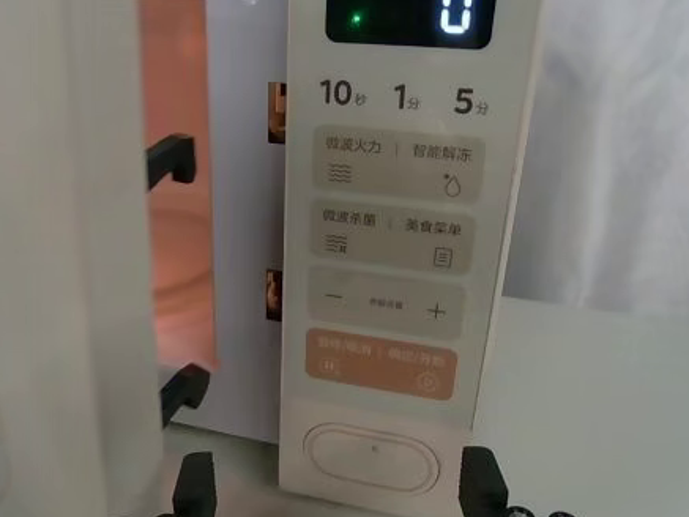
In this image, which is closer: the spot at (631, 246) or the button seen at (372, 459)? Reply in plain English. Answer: Of the spot at (631, 246) and the button seen at (372, 459), the one in front from the camera's view is the button seen at (372, 459).
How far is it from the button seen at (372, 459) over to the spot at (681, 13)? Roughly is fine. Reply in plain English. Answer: Measured point to point, the button seen at (372, 459) and the spot at (681, 13) are 44 centimetres apart.
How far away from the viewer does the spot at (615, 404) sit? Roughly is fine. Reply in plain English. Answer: The spot at (615, 404) sits 39 centimetres from the camera.
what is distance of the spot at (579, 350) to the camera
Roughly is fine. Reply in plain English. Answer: The camera's distance to the spot at (579, 350) comes out to 45 centimetres.
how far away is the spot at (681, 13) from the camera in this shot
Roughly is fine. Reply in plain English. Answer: From the viewpoint of this photo, the spot at (681, 13) is 50 centimetres away.
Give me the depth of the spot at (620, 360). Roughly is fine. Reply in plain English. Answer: The spot at (620, 360) lies at roughly 44 centimetres from the camera.
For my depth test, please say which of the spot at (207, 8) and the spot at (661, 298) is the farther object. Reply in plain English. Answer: Of the spot at (207, 8) and the spot at (661, 298), the more remote from the camera is the spot at (661, 298).
